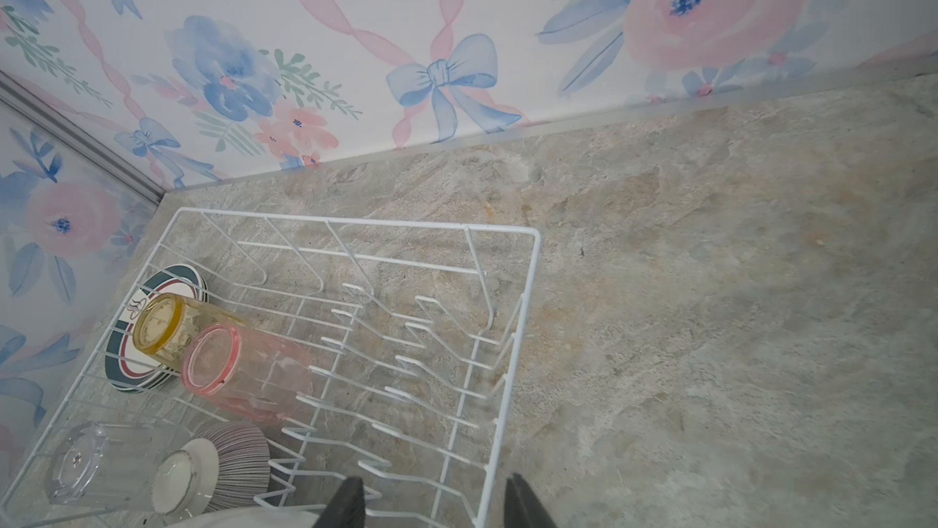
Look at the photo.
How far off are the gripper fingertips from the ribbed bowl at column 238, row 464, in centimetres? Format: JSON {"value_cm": 31.3}
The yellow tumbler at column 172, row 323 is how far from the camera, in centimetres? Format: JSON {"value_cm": 36.7}
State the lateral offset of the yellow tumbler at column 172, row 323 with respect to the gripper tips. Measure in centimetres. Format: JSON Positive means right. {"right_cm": -26.4}
